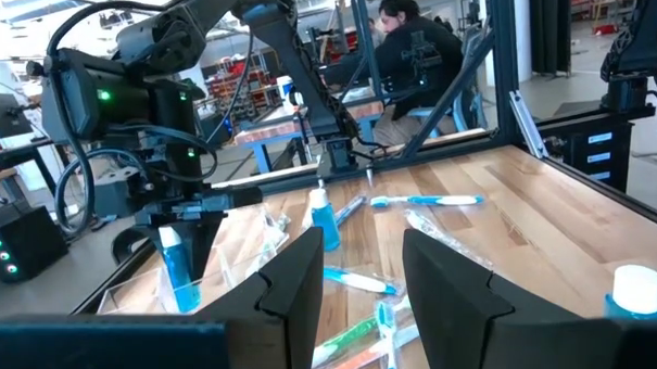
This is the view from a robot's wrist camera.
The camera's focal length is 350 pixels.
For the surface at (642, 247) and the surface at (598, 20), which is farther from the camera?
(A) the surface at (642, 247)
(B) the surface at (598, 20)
B
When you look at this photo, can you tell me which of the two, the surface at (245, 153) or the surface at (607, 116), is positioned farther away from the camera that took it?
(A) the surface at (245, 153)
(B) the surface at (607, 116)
A
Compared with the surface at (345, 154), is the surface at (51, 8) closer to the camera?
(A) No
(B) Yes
A
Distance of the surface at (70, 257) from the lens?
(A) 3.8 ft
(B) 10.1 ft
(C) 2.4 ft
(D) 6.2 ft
B
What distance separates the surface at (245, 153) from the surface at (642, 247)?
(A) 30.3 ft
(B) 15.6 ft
B
